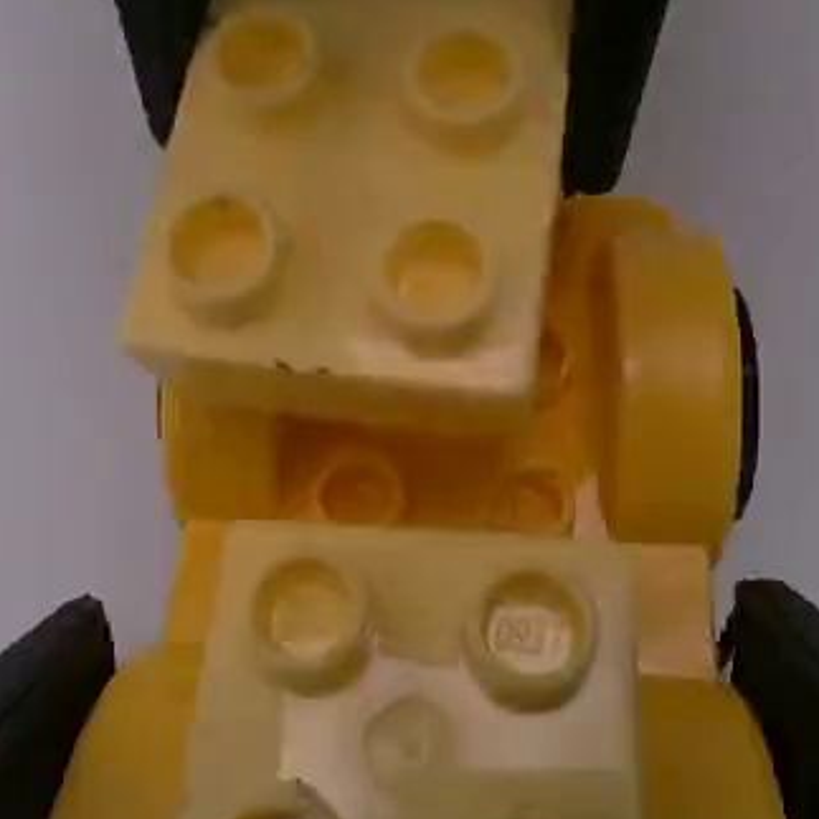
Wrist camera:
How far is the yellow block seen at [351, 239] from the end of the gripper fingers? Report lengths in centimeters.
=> 4.3 centimeters
